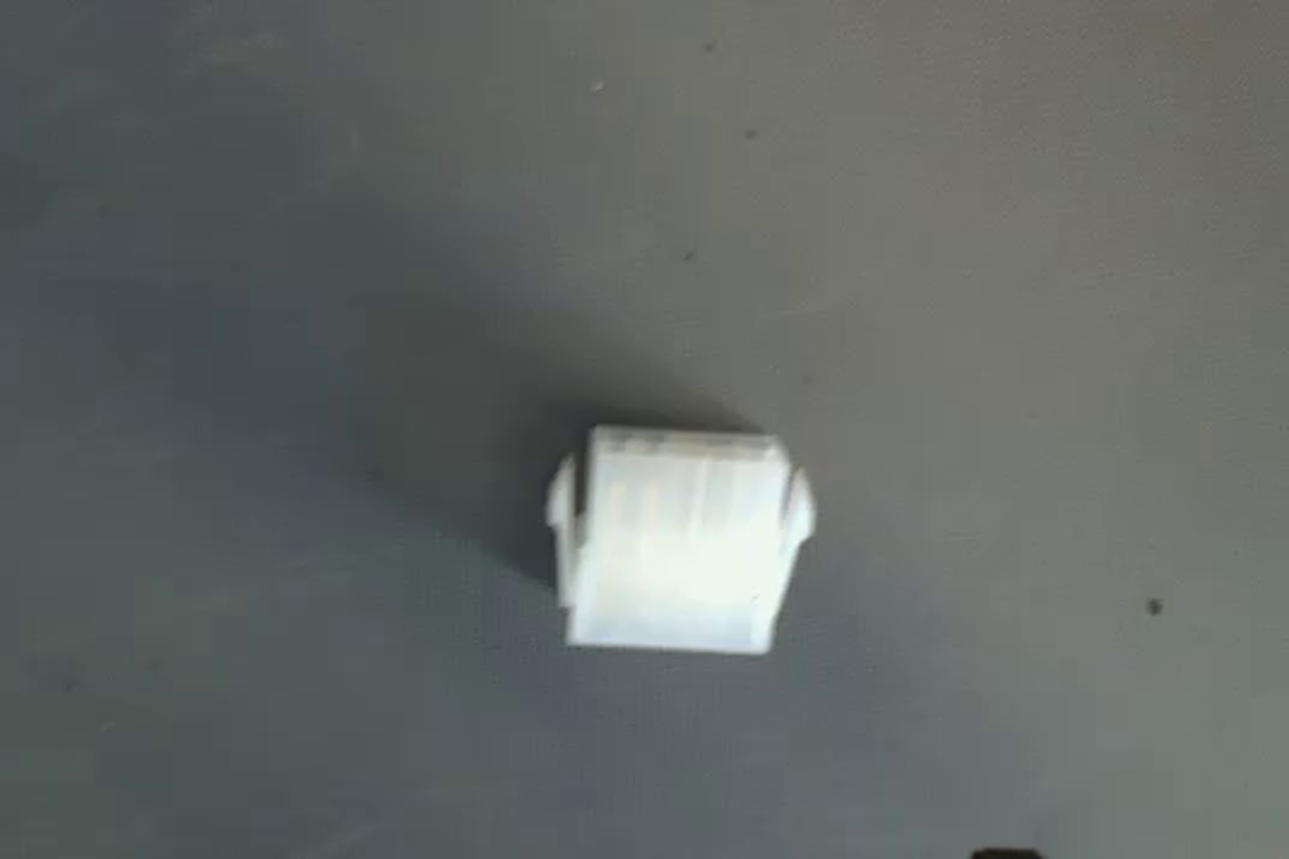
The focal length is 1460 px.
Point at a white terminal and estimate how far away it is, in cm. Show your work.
Position in the image: (676, 552)
Opposite edges: (556, 534), (797, 547)
Size in pixels = √((797 − 556)² + (547 − 534)²) = 241 px
Real size ≈ 2.8 cm
Depth = focal length × real size ÷ size in pixels = 1460 × 2.8 ÷ 241 = 17.0 cm
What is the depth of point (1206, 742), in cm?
19.6
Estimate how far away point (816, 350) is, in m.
0.173
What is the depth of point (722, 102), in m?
0.162
